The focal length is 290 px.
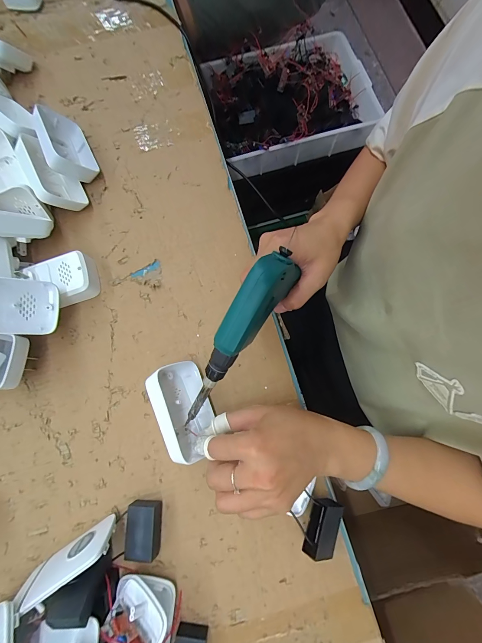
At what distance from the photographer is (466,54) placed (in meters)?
0.21

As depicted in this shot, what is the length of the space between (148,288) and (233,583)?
329 mm

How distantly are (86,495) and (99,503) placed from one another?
0.02 meters

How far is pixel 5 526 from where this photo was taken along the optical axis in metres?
0.30

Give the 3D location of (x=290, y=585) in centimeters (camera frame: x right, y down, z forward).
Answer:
(4.9, 26.1, 28.3)

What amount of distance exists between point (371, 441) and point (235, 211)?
1.024 ft

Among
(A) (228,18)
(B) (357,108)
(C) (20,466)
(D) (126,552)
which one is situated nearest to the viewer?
(D) (126,552)

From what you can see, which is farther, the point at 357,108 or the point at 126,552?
the point at 357,108

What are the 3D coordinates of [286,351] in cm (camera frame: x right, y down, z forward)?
(5.4, 3.5, 33.5)

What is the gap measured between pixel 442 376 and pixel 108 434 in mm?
330

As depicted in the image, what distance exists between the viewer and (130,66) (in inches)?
16.74

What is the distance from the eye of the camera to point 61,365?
33.8 cm

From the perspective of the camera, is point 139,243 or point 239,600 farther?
point 139,243

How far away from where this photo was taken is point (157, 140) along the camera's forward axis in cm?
40.5

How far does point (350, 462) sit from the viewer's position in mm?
263

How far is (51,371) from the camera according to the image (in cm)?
33.7

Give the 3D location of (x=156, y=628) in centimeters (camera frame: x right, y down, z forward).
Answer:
(-7.3, 26.3, 24.4)

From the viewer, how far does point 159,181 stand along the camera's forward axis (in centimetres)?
39.0

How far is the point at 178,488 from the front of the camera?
307 mm

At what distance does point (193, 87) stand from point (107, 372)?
429mm

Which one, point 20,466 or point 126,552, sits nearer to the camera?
point 126,552

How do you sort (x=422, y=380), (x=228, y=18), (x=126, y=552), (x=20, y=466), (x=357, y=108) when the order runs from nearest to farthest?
(x=422, y=380) → (x=126, y=552) → (x=20, y=466) → (x=228, y=18) → (x=357, y=108)

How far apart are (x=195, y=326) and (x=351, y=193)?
24.6cm
